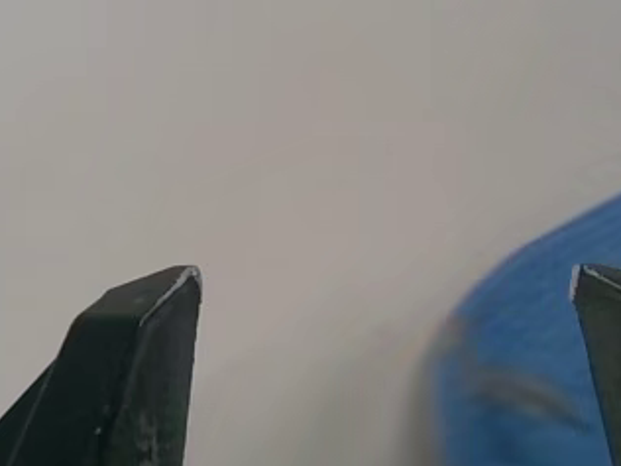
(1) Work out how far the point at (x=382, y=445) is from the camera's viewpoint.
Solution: About 14.0cm from the camera.
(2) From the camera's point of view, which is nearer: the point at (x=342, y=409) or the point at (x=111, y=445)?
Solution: I'd say the point at (x=111, y=445).
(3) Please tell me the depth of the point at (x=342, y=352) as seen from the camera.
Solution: Somewhere near 15.4cm.
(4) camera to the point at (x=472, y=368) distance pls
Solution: Maybe 14.7cm.
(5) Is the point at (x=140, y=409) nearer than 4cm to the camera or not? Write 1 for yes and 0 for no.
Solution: 0
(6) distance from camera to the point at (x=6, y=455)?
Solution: The depth is 6.3cm.
